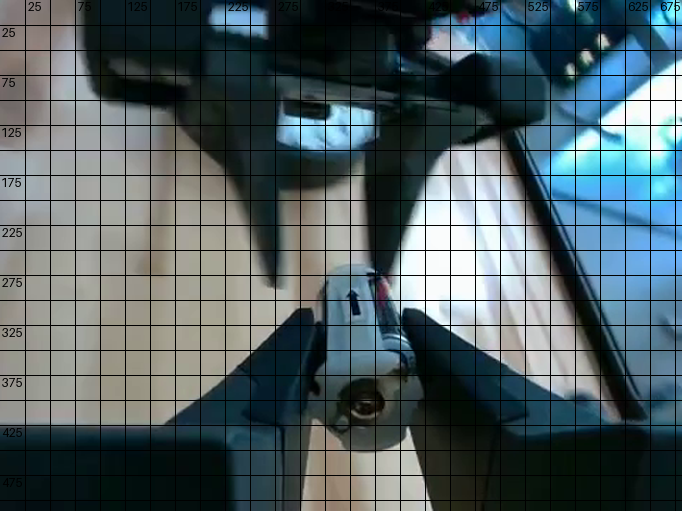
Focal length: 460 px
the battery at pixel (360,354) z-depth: 83 mm
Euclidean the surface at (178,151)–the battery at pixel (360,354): 319 mm
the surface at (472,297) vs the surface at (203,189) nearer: the surface at (203,189)
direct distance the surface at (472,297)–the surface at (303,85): 309 mm
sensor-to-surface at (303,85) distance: 181 mm
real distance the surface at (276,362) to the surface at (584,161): 3359 mm
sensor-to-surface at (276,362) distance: 76 mm
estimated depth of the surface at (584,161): 2986 mm
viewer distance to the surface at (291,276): 348 mm
